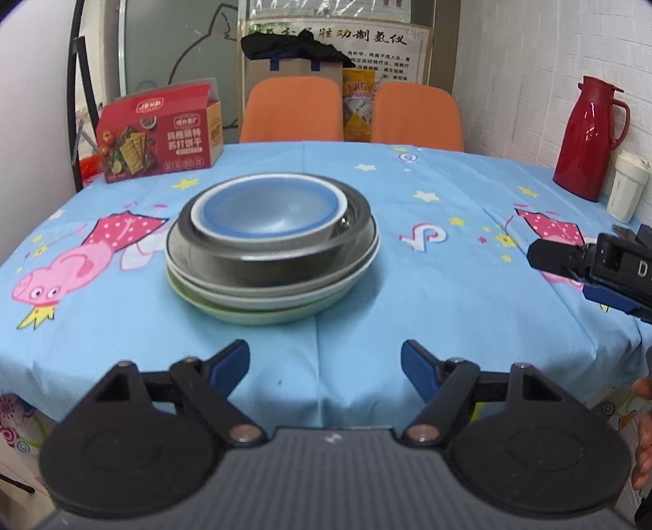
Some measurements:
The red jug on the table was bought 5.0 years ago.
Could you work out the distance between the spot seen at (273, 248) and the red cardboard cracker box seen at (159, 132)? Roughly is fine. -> Approx. 42 centimeters.
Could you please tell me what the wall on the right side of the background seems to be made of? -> White-painted brick or brick-look panels
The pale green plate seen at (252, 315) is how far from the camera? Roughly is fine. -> Approx. 18 centimeters.
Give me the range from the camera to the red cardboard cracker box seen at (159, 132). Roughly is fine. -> Approx. 41 centimeters.
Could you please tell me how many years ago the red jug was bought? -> 5.0 years ago
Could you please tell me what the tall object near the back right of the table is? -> It is a red jug-style thermos with a handle.
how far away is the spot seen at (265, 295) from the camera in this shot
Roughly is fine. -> Approx. 17 centimeters.
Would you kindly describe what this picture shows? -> A black two-fingered gripper faces a table with a light blue cartoon-print cloth, on which sit a stack of bowls and dishes, a red box, a red jug and a white container, with two orange chairs behind.
